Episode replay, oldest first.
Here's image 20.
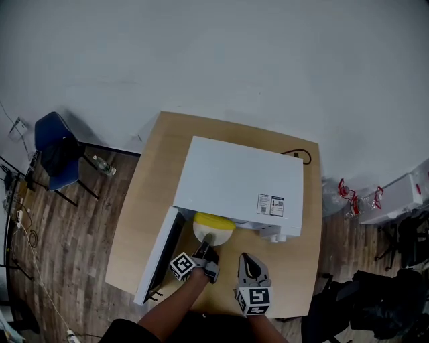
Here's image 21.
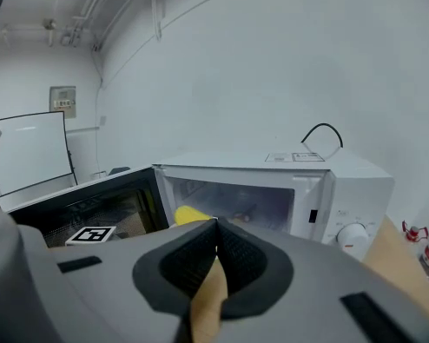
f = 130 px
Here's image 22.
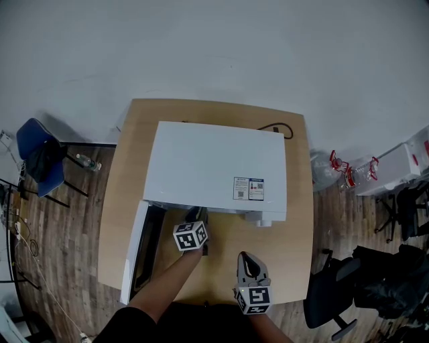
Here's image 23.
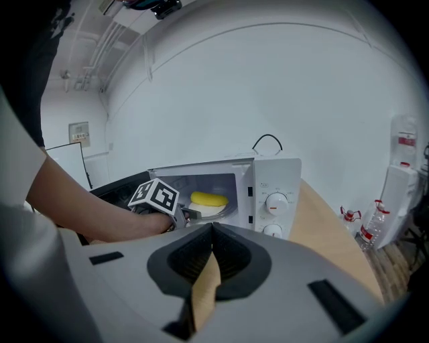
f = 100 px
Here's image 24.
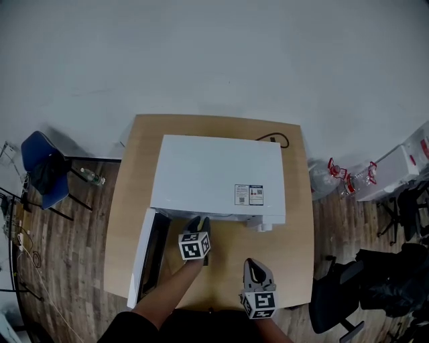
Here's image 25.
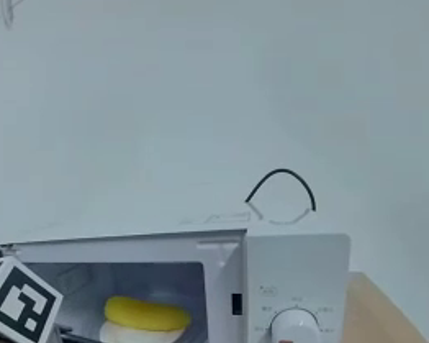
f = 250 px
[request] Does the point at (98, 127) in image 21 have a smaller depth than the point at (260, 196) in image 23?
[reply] no
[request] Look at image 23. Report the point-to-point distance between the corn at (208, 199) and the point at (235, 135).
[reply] 50.3 centimetres
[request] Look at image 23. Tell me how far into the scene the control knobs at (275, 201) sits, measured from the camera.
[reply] 14.4 centimetres
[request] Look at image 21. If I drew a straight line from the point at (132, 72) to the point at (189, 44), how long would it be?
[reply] 79.6 centimetres
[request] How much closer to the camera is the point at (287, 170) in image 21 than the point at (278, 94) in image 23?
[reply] 34.2 centimetres
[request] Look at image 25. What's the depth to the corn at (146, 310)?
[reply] 33.9 centimetres
